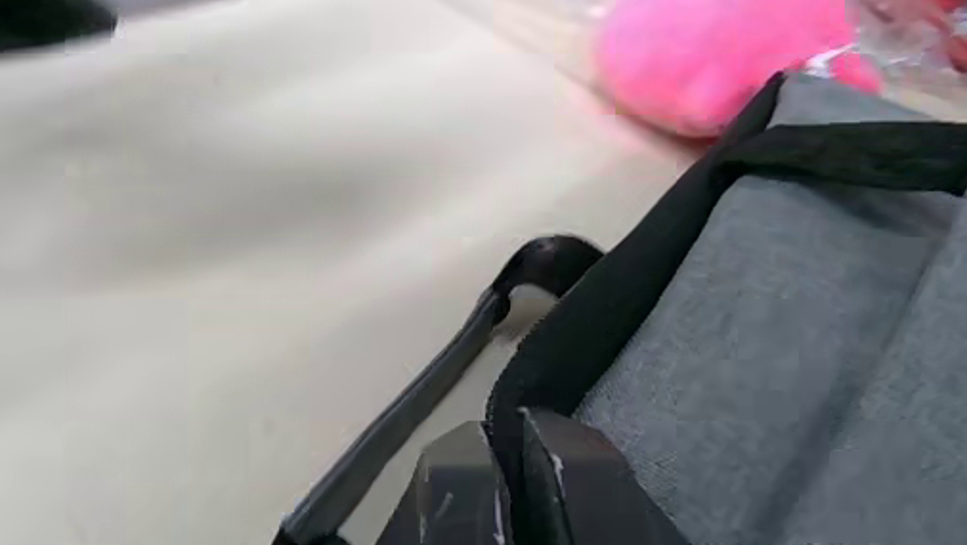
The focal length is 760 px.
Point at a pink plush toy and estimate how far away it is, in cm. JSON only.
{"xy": [692, 41], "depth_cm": 28.7}
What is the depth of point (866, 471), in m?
0.097
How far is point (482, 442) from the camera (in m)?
0.086
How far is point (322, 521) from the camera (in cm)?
17.8
